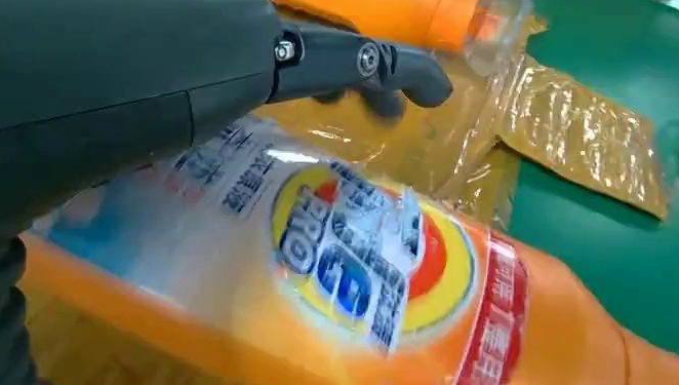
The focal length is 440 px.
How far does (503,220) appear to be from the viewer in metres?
0.236

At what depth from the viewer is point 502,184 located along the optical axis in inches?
10.08

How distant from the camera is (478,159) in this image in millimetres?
265

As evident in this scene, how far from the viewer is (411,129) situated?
0.896 feet

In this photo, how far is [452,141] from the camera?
0.273 meters

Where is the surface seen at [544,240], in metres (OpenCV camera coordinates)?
(0.107, 0.025, 0.233)

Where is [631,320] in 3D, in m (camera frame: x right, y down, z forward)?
(0.137, 0.060, 0.208)

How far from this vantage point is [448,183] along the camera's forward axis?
246mm

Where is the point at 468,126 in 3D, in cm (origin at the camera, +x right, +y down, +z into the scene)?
(8.2, -4.2, 28.6)

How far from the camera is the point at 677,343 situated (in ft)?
0.672

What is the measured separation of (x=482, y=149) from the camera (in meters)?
0.272

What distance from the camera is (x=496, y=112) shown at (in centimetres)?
30.1
